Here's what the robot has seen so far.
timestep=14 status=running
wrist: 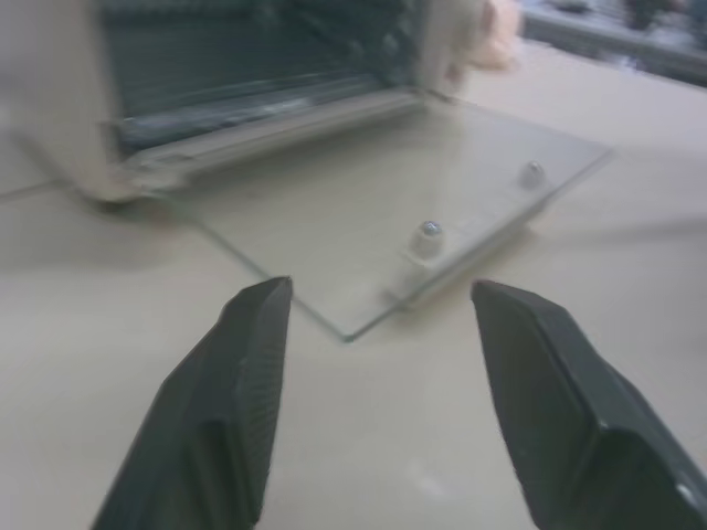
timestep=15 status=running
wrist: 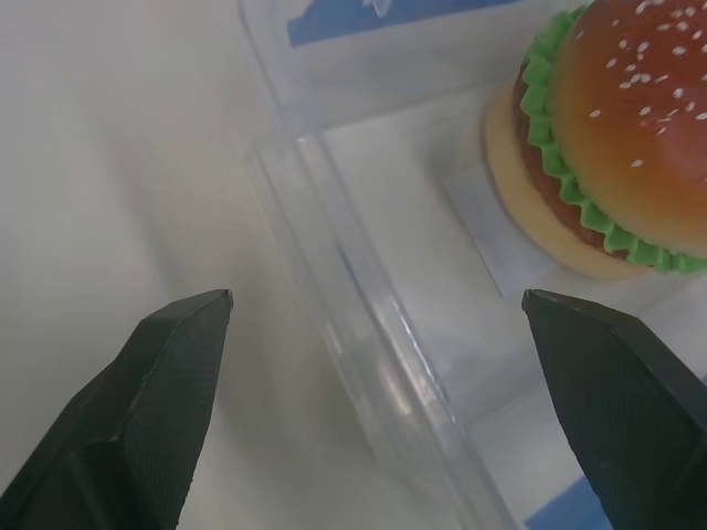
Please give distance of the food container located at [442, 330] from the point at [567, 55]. roughly 103mm
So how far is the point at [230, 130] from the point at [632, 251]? roughly 144mm
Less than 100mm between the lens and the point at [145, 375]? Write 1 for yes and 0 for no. 1
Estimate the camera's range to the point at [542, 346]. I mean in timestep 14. roughly 69mm
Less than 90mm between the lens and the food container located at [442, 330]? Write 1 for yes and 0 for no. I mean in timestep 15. 0
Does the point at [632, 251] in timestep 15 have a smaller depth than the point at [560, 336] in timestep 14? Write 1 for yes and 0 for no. 0
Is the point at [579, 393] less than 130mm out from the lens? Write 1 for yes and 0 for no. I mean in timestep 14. 1
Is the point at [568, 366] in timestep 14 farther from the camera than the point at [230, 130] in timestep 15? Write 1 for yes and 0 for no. 0
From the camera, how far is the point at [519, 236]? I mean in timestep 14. roughly 237mm
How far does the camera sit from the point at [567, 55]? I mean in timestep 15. roughly 145mm
